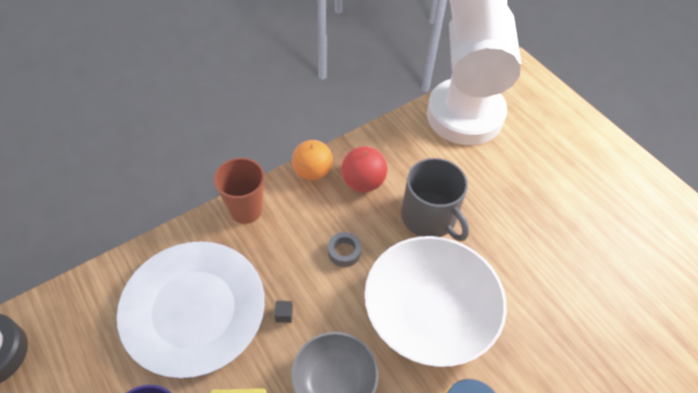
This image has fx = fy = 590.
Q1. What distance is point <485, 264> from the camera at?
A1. 81.1 centimetres

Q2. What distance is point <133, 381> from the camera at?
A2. 75.4 centimetres

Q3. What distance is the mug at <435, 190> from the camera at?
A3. 92.5 centimetres

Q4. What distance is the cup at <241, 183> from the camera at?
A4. 89.3 centimetres

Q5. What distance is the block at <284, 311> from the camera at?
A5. 79.1 centimetres

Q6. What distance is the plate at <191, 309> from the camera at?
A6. 80.8 centimetres

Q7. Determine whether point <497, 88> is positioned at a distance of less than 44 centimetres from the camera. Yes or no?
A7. no

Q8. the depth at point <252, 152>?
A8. 198.0 centimetres

